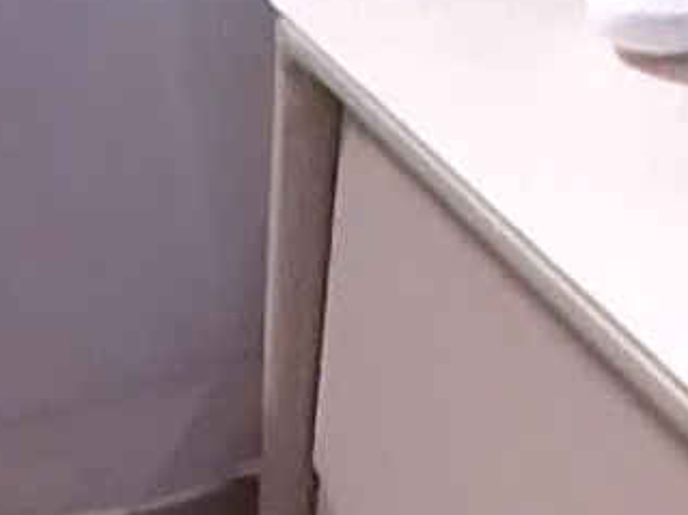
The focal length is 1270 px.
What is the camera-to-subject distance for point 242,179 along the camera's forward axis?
0.472 m

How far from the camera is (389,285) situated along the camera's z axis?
16.32 inches

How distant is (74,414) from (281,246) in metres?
0.135

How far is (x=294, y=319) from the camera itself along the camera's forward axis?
0.434 m

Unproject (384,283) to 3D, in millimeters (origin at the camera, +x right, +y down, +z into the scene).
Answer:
(13, 8, 414)

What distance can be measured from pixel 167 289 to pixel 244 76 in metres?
0.088

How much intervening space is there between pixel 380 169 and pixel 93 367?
16.6cm

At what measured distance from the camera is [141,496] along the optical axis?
516 mm

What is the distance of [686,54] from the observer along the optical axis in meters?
0.355

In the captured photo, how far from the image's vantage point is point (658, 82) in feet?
1.177

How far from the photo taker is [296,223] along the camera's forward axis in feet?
1.341

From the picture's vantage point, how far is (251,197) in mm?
478

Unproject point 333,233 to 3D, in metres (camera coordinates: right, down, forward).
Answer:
(-0.004, -0.008, 0.406)

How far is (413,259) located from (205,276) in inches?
4.40

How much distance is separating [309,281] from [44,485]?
162 mm

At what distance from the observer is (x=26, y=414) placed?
19.47 inches

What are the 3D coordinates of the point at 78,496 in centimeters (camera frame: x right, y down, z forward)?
(-10.8, 9.7, 51.3)

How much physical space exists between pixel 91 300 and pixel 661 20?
9.39 inches
